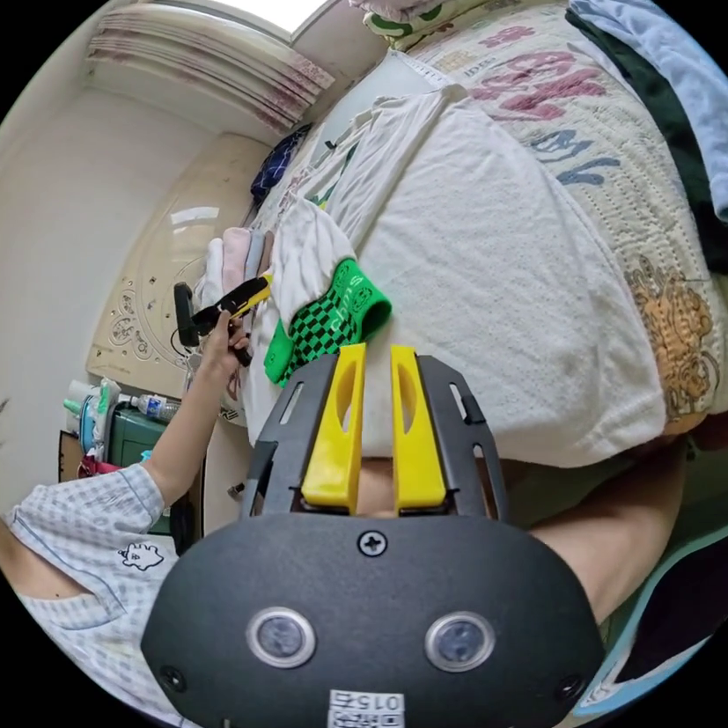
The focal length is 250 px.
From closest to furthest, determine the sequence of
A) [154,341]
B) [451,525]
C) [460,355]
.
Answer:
1. [451,525]
2. [460,355]
3. [154,341]

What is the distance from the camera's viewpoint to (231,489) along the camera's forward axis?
0.884 meters

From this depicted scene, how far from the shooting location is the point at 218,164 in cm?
155.1

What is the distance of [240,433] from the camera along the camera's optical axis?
985mm

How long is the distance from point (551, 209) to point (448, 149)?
19.0cm

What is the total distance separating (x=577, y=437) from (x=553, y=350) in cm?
6.2

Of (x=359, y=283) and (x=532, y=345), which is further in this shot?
(x=359, y=283)

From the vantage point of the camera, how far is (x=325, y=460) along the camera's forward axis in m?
0.070

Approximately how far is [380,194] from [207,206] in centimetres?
197.7

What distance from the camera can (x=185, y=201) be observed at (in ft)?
4.554

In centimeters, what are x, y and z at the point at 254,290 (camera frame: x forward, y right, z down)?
(50.2, -24.1, -16.0)

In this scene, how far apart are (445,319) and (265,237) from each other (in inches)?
37.06

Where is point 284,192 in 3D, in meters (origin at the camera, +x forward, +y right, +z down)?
(1.018, -0.399, -0.839)

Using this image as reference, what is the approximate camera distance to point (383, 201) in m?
0.310

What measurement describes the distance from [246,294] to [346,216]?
0.276m

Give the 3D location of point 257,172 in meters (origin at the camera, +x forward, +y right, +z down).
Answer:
(1.726, -0.982, -1.705)

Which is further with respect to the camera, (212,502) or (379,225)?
(212,502)

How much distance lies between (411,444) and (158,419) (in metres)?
1.463

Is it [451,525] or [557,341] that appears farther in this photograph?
[557,341]

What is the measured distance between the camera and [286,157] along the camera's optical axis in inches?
55.97

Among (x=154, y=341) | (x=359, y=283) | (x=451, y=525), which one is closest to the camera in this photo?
(x=451, y=525)

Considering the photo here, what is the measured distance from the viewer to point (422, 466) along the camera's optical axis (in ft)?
0.220

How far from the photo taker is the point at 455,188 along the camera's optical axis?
0.721ft
